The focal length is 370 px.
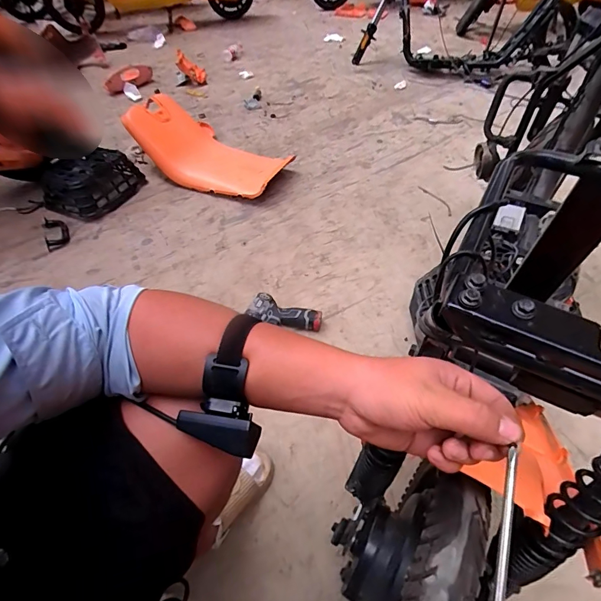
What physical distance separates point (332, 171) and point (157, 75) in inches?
54.26

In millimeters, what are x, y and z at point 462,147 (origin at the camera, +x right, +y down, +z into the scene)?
(797, -753, 1802)

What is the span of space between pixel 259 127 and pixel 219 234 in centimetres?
87.7

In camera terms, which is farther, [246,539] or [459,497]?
[246,539]

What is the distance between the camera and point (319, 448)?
83.4 cm

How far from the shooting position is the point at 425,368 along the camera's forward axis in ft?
0.914

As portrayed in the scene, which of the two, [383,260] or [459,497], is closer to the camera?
[459,497]

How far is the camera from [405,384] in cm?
26.7

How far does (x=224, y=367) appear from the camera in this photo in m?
0.308

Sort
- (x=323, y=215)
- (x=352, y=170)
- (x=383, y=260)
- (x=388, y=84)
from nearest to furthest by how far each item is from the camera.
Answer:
(x=383, y=260), (x=323, y=215), (x=352, y=170), (x=388, y=84)

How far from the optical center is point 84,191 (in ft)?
4.366

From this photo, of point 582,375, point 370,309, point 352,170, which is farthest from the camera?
point 352,170

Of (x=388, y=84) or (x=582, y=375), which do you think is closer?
(x=582, y=375)

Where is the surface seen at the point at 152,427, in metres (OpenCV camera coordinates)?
(-0.142, 0.122, 0.352)

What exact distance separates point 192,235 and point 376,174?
0.852 m

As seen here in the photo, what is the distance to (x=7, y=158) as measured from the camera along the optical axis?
1.243 metres

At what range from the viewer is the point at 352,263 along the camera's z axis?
4.091 ft

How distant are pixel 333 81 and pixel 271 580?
254.4 cm

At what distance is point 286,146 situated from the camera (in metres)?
1.768

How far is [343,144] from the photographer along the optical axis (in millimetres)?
1798

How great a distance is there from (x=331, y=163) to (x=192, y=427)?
157.6 cm

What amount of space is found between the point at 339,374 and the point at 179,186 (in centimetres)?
144.0

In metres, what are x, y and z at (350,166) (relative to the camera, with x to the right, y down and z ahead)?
(0.229, -0.611, 1.666)
